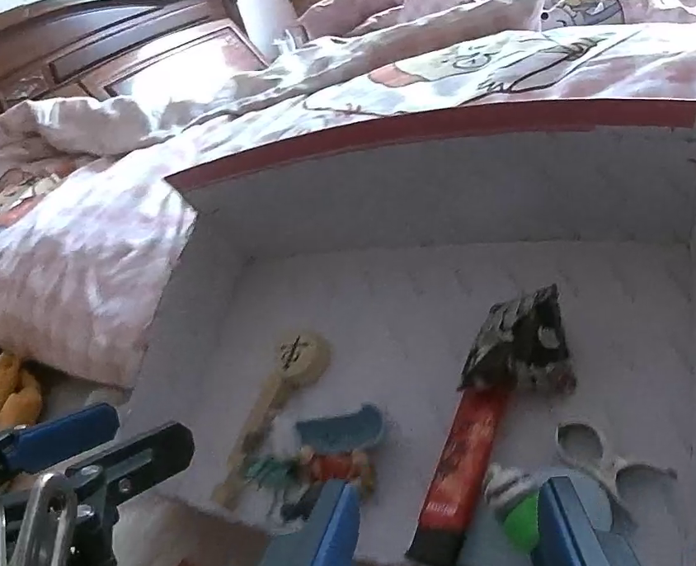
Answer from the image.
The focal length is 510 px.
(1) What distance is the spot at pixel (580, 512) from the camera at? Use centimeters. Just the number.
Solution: 8.8
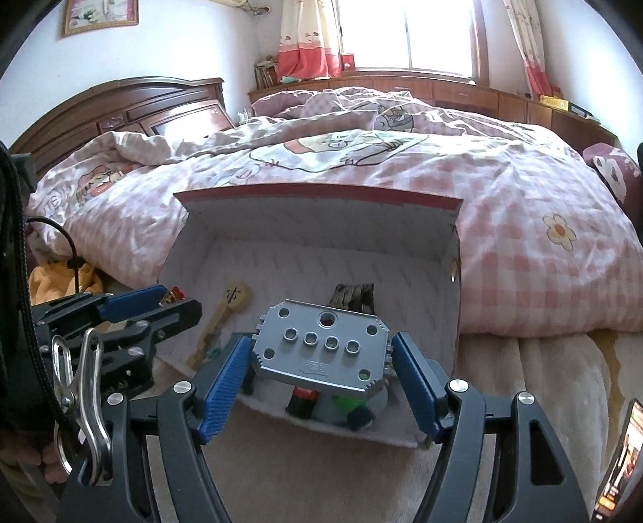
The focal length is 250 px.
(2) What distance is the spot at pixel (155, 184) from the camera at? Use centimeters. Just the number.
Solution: 41.2
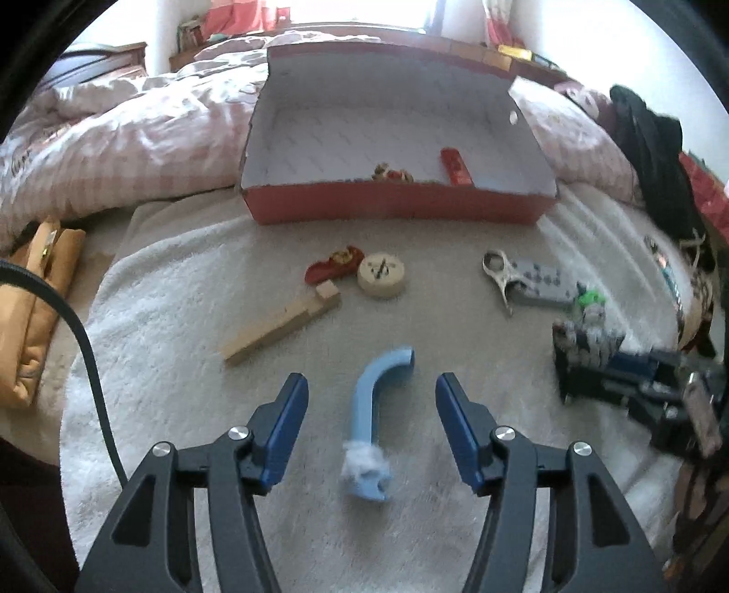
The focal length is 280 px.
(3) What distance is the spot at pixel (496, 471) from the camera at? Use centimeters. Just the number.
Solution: 6.4
